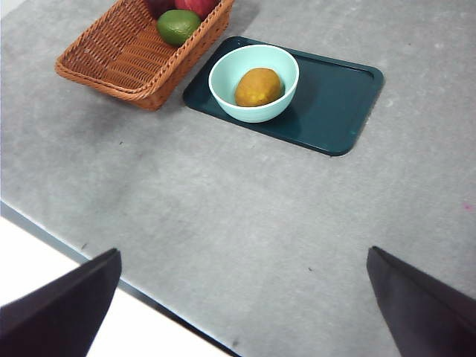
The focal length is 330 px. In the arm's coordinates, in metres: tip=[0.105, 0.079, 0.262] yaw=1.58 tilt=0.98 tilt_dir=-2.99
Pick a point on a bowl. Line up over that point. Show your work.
Bowl: at (228, 70)
Where the gripper would land: (292, 350)
Gap right in the picture ≈ -0.061 m
Gap up in the picture ≈ 0.345 m
Picture right, in the arm's axes = (cos(yaw), sin(yaw)) = (cos(1.58), sin(1.58)) = (-0.009, 1.000)
Picture up, in the arm's axes = (-sin(yaw), cos(yaw)) = (-1.000, -0.009)
Move = gap right × picture right + gap up × picture up = -0.061 × (-0.009, 1.000) + 0.345 × (-1.000, -0.009) = (-0.344, -0.064) m
Target = tip + move = (0.105, 0.079) + (-0.344, -0.064) = (-0.239, 0.015) m
Distance to move = √((-0.344)² + (-0.064)²) = 0.350 m
Lined up before moving (within 0.02 m)? 0.350 ≥ 0.02, so no
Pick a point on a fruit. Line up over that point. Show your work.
Fruit: at (258, 88)
Where the gripper would land: (292, 350)
Gap right in the picture ≈ -0.019 m
Gap up in the picture ≈ 0.300 m
Picture right, in the arm's axes = (cos(yaw), sin(yaw)) = (cos(1.58), sin(1.58)) = (-0.009, 1.000)
Picture up, in the arm's axes = (-sin(yaw), cos(yaw)) = (-1.000, -0.009)
Move = gap right × picture right + gap up × picture up = -0.019 × (-0.009, 1.000) + 0.300 × (-1.000, -0.009) = (-0.300, -0.022) m
Target = tip + move = (0.105, 0.079) + (-0.300, -0.022) = (-0.195, 0.057) m
Distance to move = √((-0.300)² + (-0.022)²) = 0.301 m
Lined up before moving (within 0.02 m)? 0.301 ≥ 0.02, so no
